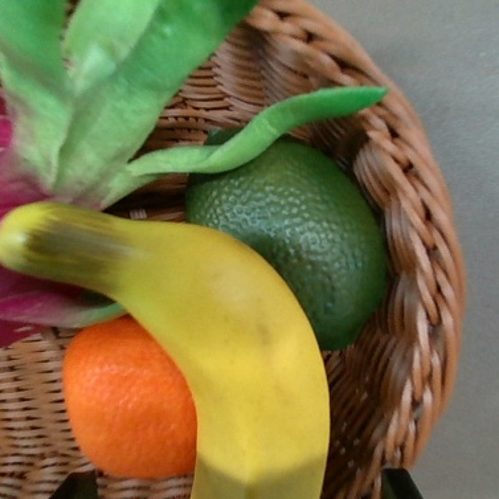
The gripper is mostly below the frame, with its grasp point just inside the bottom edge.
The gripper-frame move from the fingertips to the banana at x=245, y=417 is 3 mm to the right, 33 mm up and 29 mm back.
